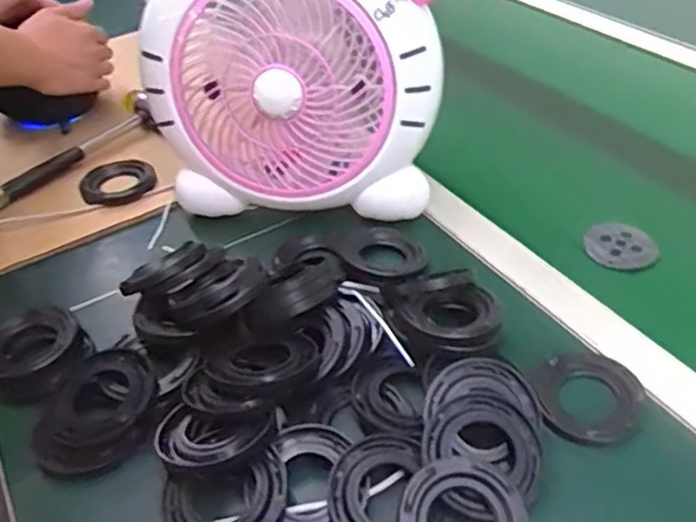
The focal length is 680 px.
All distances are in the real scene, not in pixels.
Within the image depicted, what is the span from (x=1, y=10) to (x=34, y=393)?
473 millimetres

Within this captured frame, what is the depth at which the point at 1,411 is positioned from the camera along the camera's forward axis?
0.50m

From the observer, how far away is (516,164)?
77.9cm

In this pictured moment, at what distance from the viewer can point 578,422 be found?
1.490 feet

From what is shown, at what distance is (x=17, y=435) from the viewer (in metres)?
0.48

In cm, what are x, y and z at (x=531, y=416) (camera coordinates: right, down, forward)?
(12.0, 10.1, 44.3)

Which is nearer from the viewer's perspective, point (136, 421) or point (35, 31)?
point (136, 421)

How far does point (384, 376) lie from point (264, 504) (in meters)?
0.12

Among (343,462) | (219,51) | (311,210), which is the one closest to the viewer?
(343,462)

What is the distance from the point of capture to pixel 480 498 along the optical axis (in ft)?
1.33

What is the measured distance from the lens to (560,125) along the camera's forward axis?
2.449 ft

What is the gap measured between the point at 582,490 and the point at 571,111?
45.0cm

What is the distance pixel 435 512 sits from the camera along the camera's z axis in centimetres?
41.0

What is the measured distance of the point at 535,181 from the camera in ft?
2.53

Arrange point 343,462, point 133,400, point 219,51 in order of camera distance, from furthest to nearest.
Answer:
point 219,51 > point 133,400 > point 343,462

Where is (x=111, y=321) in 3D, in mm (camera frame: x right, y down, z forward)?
(-201, 52, 587)

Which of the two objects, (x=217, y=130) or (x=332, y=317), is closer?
(x=332, y=317)

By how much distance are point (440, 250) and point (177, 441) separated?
0.902 feet

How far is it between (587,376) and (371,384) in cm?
15.4

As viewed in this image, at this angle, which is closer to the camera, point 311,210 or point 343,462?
point 343,462

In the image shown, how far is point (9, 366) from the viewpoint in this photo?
52.0 cm

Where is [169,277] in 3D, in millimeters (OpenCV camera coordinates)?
(-138, 12, 535)
